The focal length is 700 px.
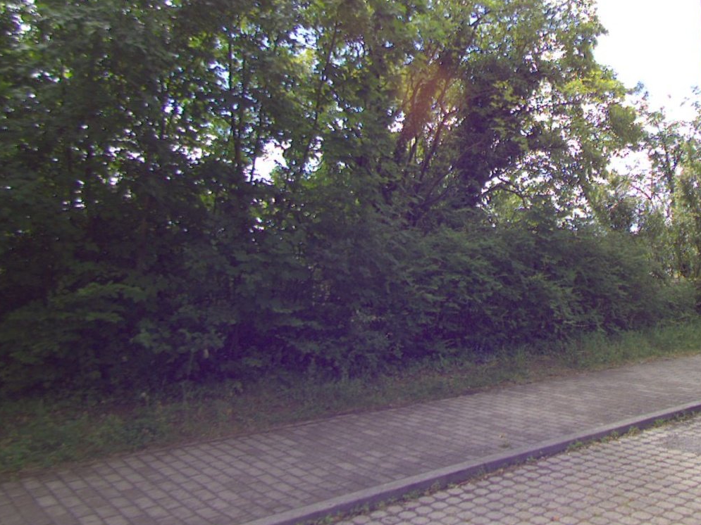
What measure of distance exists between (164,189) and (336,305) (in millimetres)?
2049

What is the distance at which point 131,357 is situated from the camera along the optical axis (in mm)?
6642

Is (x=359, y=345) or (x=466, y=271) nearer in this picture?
(x=359, y=345)

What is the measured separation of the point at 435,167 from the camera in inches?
456

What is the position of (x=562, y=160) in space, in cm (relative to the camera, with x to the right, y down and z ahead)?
(284, -131, 907)

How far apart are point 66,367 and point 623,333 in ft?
22.9

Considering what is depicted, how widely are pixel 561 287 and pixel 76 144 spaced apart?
5.56 m

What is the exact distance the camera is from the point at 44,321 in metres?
6.50

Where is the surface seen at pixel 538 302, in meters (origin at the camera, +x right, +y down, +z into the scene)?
(2.45, 0.51, 8.90)

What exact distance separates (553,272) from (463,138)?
2409 mm

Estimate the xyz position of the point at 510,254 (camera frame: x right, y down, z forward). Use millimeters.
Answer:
(1969, -90, 8404)

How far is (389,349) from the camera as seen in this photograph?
8.19 m

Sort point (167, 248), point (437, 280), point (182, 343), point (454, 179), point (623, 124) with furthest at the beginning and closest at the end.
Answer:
point (623, 124), point (454, 179), point (437, 280), point (167, 248), point (182, 343)

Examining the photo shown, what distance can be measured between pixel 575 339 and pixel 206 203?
4.85 meters

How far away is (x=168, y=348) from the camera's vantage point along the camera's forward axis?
6.56 meters

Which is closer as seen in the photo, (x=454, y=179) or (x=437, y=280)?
(x=437, y=280)

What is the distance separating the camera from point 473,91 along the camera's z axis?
988cm

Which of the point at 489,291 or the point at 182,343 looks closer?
the point at 182,343

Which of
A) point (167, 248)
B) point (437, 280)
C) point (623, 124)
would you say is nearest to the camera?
point (167, 248)

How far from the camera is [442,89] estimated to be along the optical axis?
1032 cm

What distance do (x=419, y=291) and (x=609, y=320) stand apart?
360cm

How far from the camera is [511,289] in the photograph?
27.3ft

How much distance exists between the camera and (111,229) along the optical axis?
7104mm
